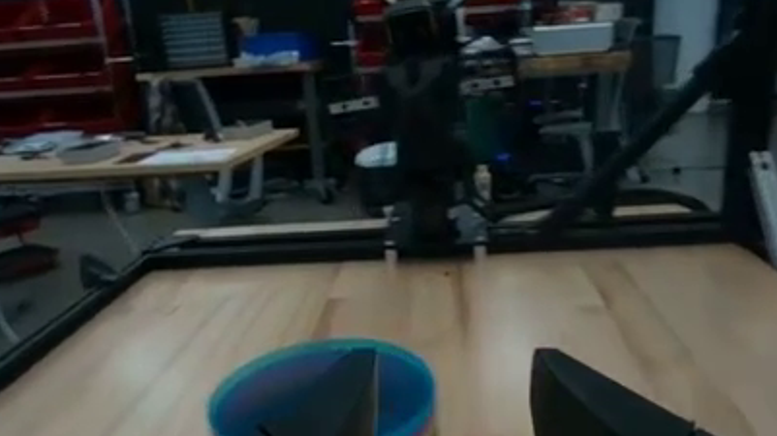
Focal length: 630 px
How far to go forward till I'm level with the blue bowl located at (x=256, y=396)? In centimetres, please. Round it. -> 22 cm
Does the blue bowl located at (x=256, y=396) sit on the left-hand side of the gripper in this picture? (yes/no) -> Yes
